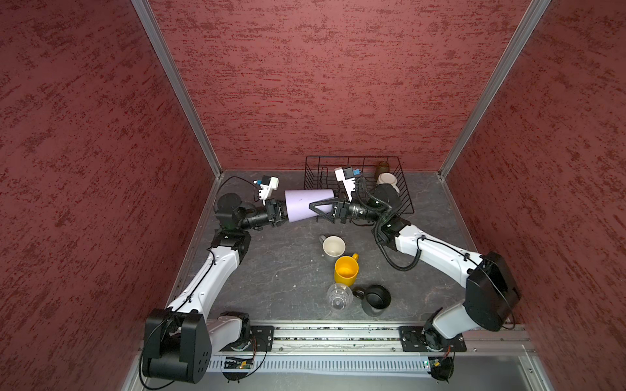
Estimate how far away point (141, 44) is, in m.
0.742
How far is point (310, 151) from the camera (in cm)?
117.2
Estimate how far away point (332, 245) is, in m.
0.907
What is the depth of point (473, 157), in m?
1.054
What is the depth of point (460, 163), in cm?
115.3
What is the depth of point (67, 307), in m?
0.523
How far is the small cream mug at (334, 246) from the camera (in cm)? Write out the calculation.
True size ≈ 9.1 cm
Opposite edges: (321, 246), (346, 246)
Size in the image = 346 − 321 = 25 px
Focal length ≈ 240 px
Depth = focal length × true size ÷ size in the image = 240 × 9.1 ÷ 25 = 87.4 cm
